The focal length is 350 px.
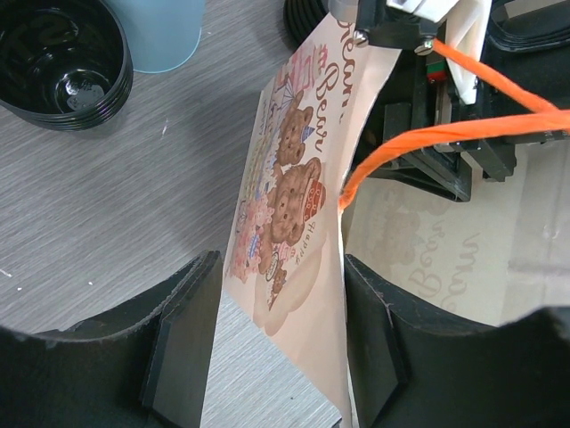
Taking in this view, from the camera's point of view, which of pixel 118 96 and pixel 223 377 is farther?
pixel 223 377

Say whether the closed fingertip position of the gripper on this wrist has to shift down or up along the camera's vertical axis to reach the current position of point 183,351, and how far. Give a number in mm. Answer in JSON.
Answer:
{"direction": "down", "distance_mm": 18}

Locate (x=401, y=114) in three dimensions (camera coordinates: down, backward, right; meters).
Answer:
(-0.044, -0.151, 0.050)

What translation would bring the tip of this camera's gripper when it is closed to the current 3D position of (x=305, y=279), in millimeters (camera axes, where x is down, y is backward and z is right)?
(11, -14, 13)

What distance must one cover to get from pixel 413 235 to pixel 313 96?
13.0 centimetres

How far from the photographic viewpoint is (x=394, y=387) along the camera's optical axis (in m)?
0.075

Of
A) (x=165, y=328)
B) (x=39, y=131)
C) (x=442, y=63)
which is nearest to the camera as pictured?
(x=165, y=328)

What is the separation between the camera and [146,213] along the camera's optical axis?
339mm

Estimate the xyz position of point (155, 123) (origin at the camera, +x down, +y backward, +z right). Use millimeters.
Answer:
(-91, -342, -128)

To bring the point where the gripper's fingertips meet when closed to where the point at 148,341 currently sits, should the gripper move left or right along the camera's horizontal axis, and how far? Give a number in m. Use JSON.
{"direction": "left", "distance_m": 0.024}

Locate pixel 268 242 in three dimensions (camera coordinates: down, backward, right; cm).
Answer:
(1.7, -23.1, -1.1)

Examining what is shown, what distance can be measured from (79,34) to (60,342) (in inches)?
11.58

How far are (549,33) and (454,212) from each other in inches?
4.82

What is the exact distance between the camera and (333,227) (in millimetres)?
148

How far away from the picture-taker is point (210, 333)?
128 mm

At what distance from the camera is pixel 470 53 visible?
0.135 m

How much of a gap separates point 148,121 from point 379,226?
24.1 centimetres

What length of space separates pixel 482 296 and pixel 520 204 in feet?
0.191

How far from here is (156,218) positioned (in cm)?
34.2

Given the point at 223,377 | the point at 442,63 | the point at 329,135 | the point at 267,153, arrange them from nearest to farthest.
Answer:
the point at 442,63 → the point at 329,135 → the point at 267,153 → the point at 223,377

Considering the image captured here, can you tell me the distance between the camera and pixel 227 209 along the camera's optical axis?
36.4 centimetres

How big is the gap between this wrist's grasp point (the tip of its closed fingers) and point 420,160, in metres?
0.078

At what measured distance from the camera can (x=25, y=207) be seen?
0.307 meters

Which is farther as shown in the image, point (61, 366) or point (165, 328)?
point (165, 328)

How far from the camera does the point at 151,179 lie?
1.117 feet

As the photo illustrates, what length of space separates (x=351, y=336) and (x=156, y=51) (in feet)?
0.965

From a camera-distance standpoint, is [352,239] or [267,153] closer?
[267,153]
